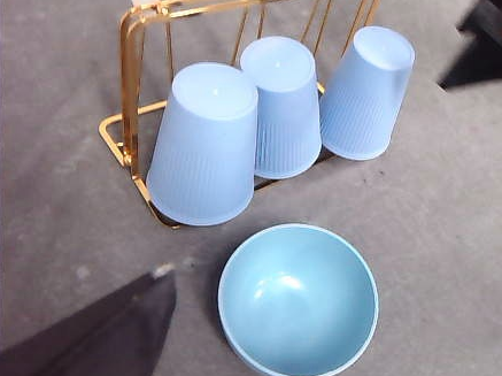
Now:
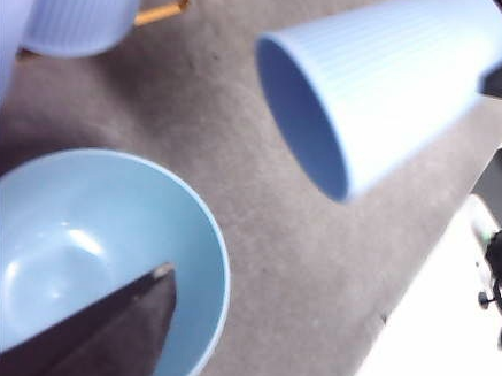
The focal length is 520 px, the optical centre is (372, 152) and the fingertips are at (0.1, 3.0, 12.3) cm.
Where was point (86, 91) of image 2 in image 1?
[299, 202]
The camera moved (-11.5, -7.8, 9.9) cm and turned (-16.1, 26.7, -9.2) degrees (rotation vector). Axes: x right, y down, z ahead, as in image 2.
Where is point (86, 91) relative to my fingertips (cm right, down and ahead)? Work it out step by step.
Match in image 1: (299, 202)
Lens distortion: small
Without the rotation = (299, 202) rotated by (16.1, -26.7, 9.2) degrees = (11, 9)
Shift in y = 9 - 91 = -82 px
Pixels from centre = 9 - 152 = -143 px
Depth = (focal length · move down - pixels from centre · move ahead) / shift = (520 · (-7.8) - (-143) · 9.9) / (-82) = (-4056 - (-1415.7)) / (-82) = -2640.3 / (-82) = 32.2 cm
Right of the camera = (x - centre x) · depth / focal length = (86 - 372) · 32.2 / 520 = -17.7 cm
Down from the camera = (y - centre y) · depth / focal length = (91 - 152) · 32.2 / 520 = -3.8 cm
Offset = (right, down, depth) - fingertips = (-17.7, -3.8, 32.2) - (0.1, 3.0, 12.3) = (-17.8, -6.8, 19.9) cm
If I closed now, would that point be between the fingertips? no
